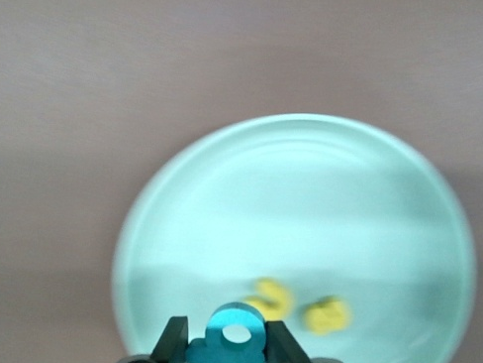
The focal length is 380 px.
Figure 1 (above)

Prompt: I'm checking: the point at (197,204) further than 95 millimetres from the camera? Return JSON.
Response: {"answer": true}

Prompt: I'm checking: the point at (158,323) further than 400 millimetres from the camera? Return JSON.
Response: {"answer": false}

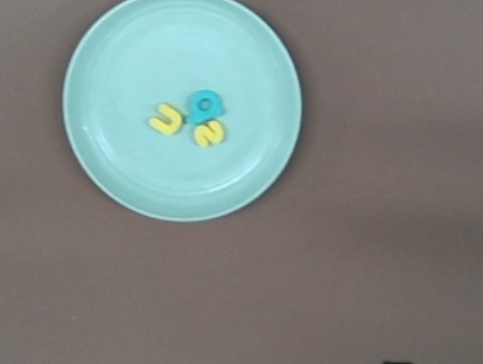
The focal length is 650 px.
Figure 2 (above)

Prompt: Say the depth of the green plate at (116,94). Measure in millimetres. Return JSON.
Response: {"answer_mm": 558}

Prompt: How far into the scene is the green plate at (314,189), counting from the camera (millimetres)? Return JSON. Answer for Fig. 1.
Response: {"answer_mm": 220}

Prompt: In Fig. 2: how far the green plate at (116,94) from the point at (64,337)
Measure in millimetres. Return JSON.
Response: {"answer_mm": 246}

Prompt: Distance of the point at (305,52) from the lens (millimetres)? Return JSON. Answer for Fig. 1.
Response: {"answer_mm": 216}

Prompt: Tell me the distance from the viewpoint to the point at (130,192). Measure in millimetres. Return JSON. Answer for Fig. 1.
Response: {"answer_mm": 230}

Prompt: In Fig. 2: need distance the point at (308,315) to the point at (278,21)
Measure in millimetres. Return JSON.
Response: {"answer_mm": 276}

